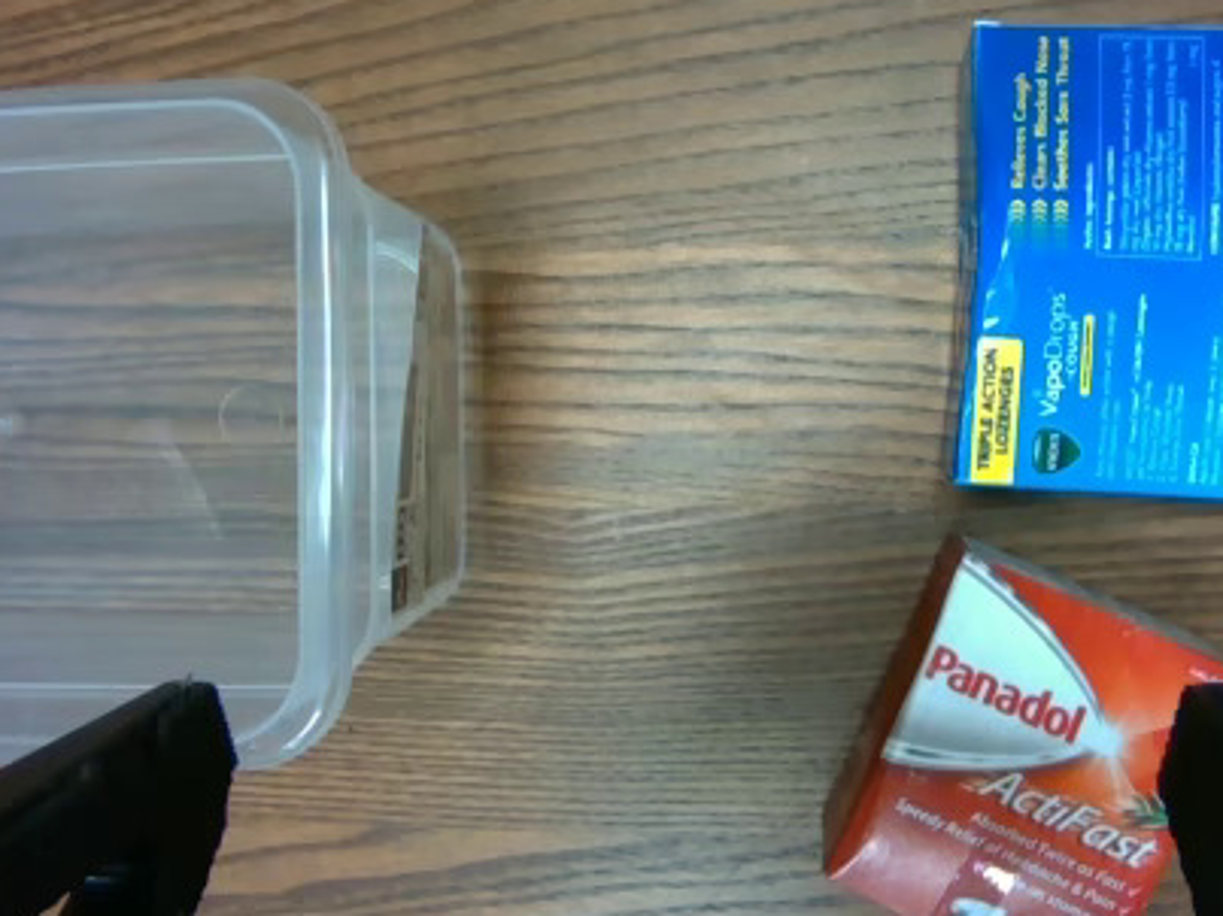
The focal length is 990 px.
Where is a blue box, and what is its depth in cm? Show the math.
Pixel: (1148, 128)
Endpoints: (1138, 492), (1152, 28)
Size in pixels = sqrt((1152 - 1138)^2 + (492 - 28)^2) = 464 px
True size ≈ 11.0 cm
Distance from the camera = focal length * true size / size in pixels = 990 * 11.0 / 464 = 23.5 cm
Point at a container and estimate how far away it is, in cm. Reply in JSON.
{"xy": [95, 319], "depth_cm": 30.3}
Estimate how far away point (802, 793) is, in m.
0.267
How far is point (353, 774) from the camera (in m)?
0.286
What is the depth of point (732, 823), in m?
0.270
